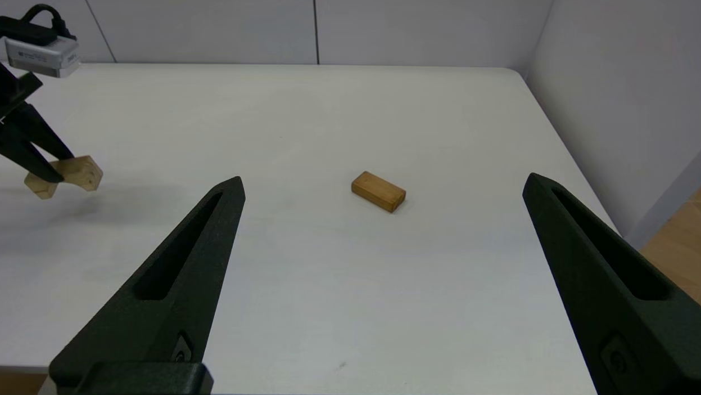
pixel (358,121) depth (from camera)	58 centimetres
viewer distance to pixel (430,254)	38 centimetres
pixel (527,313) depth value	33 centimetres
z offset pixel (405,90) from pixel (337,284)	30 centimetres
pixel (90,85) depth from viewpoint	67 centimetres
